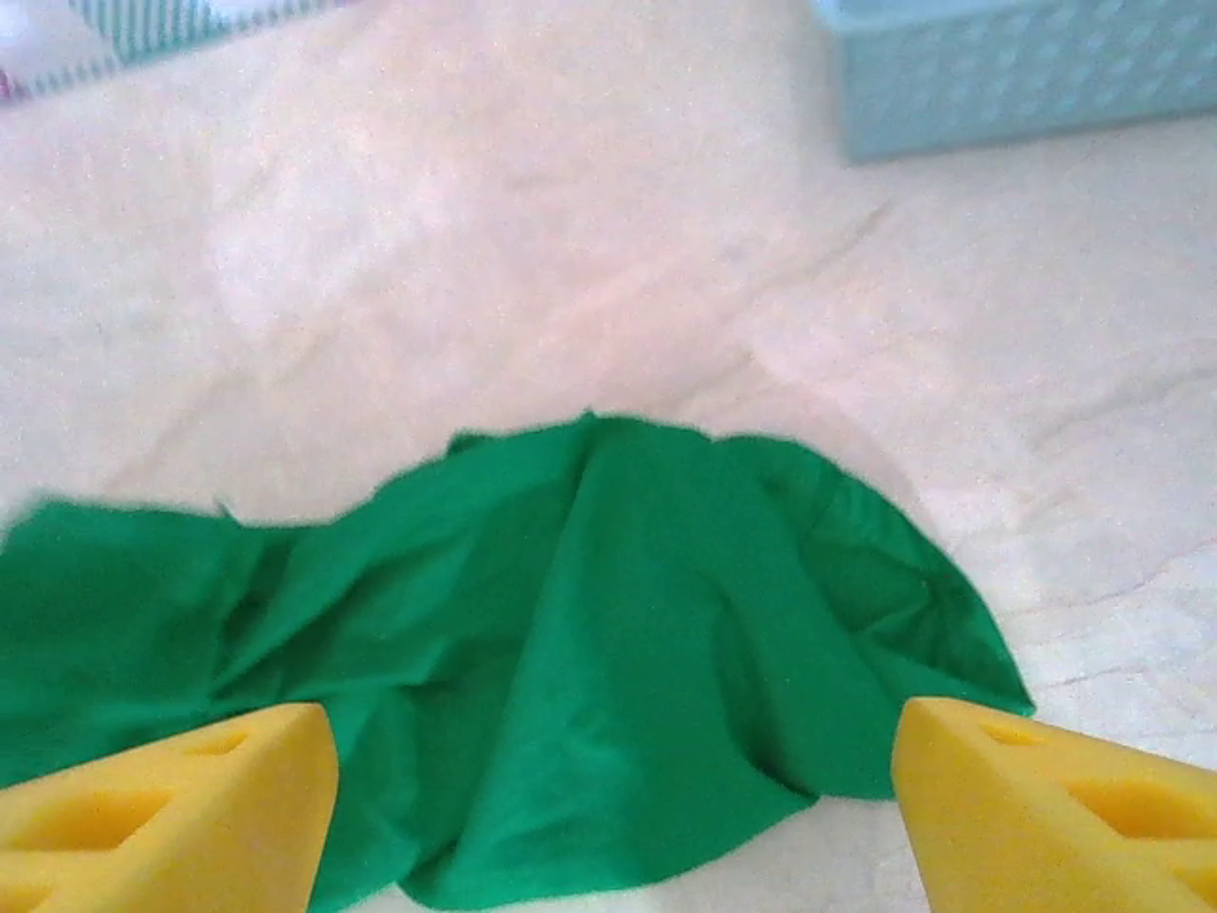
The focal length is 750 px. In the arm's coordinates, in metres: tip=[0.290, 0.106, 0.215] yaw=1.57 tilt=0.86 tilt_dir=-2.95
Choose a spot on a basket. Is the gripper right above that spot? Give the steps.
Basket: at (1027, 77)
Where the gripper would land: (725, 748)
Error right in the picture ≈ 0.140 m
Error up in the picture ≈ 0.248 m
Picture right, in the arm's axes = (cos(yaw), sin(yaw)) = (cos(1.57), sin(1.57)) = (0.001, 1.000)
Picture up, in the arm's axes = (-sin(yaw), cos(yaw)) = (-1.000, 0.001)
Move = error right * picture right + error up * picture up = 0.140 * (0.001, 1.000) + 0.248 * (-1.000, 0.001) = (-0.248, 0.140) m
Target = tip + move = (0.290, 0.106) + (-0.248, 0.140) = (0.042, 0.246) m
Length of the move = sqrt((-0.248)^2 + 0.140^2) = 0.285 m
Lined up (within 0.02 m)? 0.285 >= 0.02, so no
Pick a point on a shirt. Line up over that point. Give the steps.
Shirt: at (571, 628)
Where the gripper would land: (725, 748)
Error right in the picture ≈ -0.052 m
Error up in the picture ≈ 0.041 m
Picture right, in the arm's axes = (cos(yaw), sin(yaw)) = (cos(1.57), sin(1.57)) = (0.001, 1.000)
Picture up, in the arm's axes = (-sin(yaw), cos(yaw)) = (-1.000, 0.001)
Move = error right * picture right + error up * picture up = -0.052 * (0.001, 1.000) + 0.041 * (-1.000, 0.001) = (-0.041, -0.052) m
Target = tip + move = (0.290, 0.106) + (-0.041, -0.052) = (0.249, 0.054) m
Length of the move = sqrt((-0.041)^2 + (-0.052)^2) = 0.066 m
Lined up to begin with (within 0.02 m)? 0.066 >= 0.02, so no
